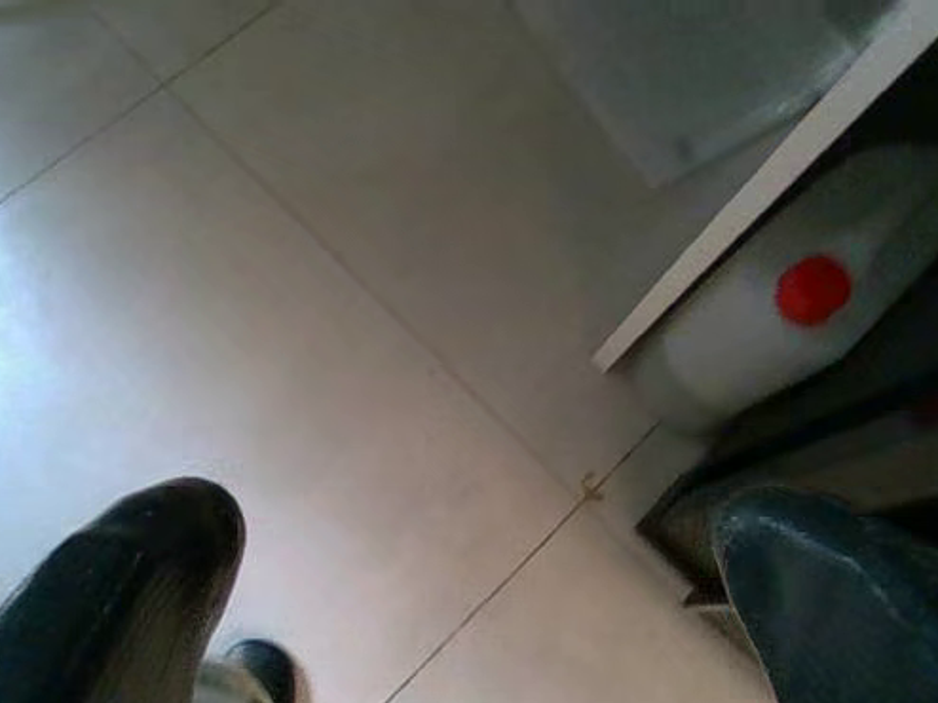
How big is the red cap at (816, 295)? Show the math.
Actual size ≈ 4.2 cm
Edges: (789, 268), (833, 312)
Size in the image = sqrt((833 - 789)^2 + (312 - 268)^2) = 62 px
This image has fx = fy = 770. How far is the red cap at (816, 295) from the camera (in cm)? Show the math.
Distance from the camera = focal length * actual size / size in the image = 770 * 4.2 / 62 = 52.2 cm
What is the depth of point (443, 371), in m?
0.727
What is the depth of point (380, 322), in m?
0.728
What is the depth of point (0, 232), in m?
0.699
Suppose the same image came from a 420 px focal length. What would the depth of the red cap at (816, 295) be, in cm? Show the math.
Distance from the camera = focal length * actual size / size in the image = 420 * 4.2 / 62 = 28.5 cm
